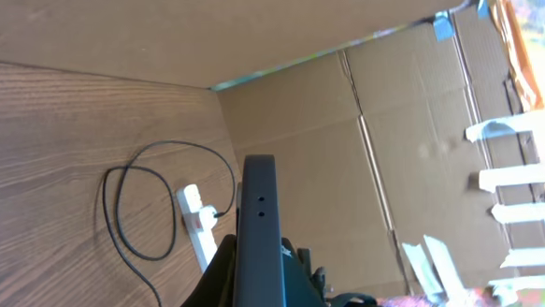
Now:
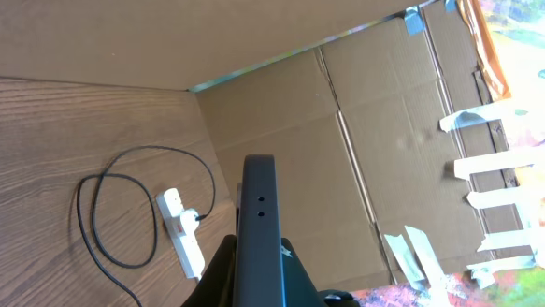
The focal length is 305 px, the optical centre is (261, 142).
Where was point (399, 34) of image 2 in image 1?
[427, 39]
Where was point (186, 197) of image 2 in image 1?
[205, 193]
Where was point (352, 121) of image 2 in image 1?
[374, 126]
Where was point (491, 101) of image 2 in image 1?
[522, 112]
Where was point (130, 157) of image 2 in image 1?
[153, 151]
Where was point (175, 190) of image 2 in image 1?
[195, 186]
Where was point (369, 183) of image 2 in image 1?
[389, 190]
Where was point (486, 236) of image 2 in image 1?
[510, 252]
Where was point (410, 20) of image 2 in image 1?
[440, 25]
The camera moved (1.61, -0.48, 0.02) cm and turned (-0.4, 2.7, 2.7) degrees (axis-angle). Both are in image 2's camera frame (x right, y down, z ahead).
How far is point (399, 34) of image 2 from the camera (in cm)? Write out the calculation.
In image 1: (427, 39)
Lens distortion: small
With the camera's turn undone = (427, 39) rotated by (0.4, -2.7, -2.7) degrees = (404, 32)
Disparity in x = 404 - 399 = 5 px, too small to triangulate
Depth by eye ≈ 90.8 cm
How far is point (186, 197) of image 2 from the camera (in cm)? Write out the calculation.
In image 1: (205, 193)
Lens distortion: small
With the camera's turn undone = (205, 193) rotated by (0.4, -2.7, -2.7) degrees = (193, 194)
Disparity in x = 193 - 186 = 7 px, too small to triangulate
Depth by eye ≈ 79.7 cm
